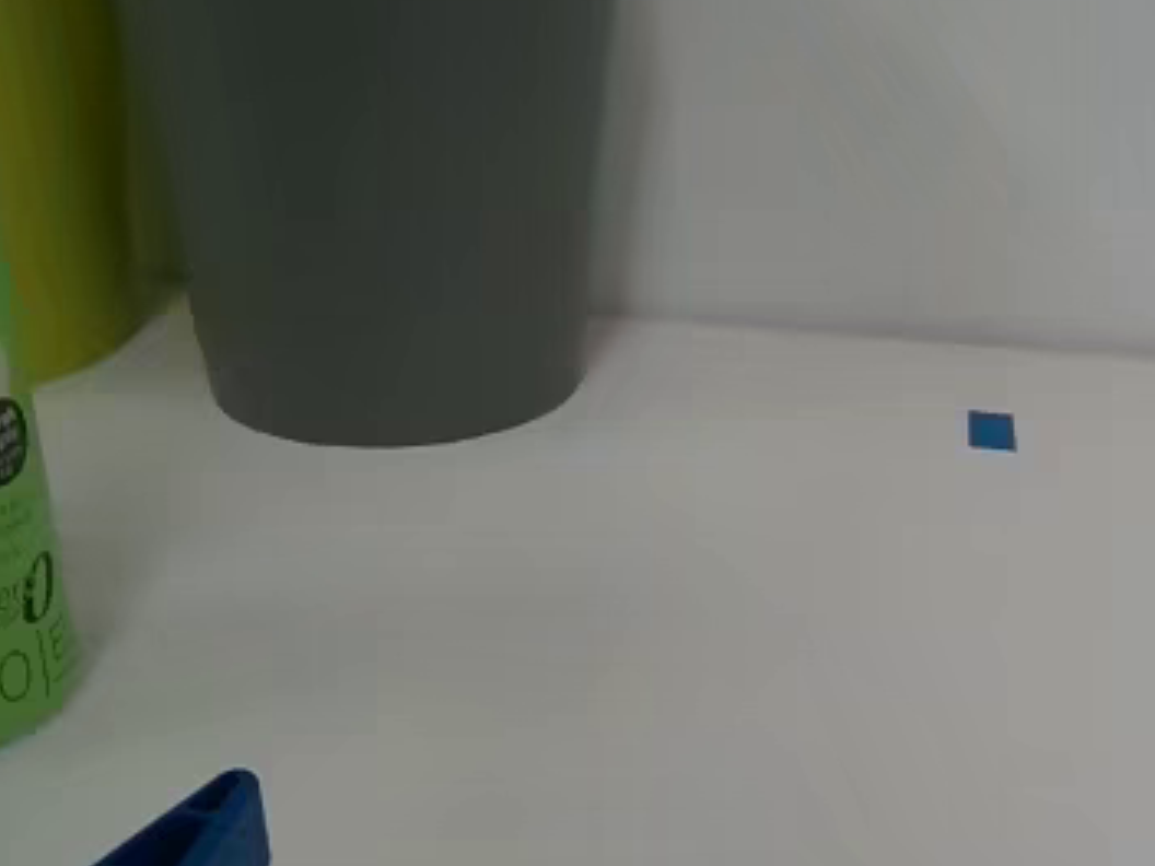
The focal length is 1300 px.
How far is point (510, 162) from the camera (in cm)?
46.7
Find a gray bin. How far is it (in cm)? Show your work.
Position in the image: (375, 96)
Endpoints: (154, 113), (593, 133)
Apparent size = √((593 − 154)² + (133 − 113)²) = 439 px
Physical size ≈ 15.7 cm
Depth = focal length × physical size ÷ apparent size = 1300 × 15.7 ÷ 439 = 46.5 cm
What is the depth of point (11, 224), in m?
0.50
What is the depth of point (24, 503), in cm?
31.3
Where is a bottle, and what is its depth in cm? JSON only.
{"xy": [14, 634], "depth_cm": 31.6}
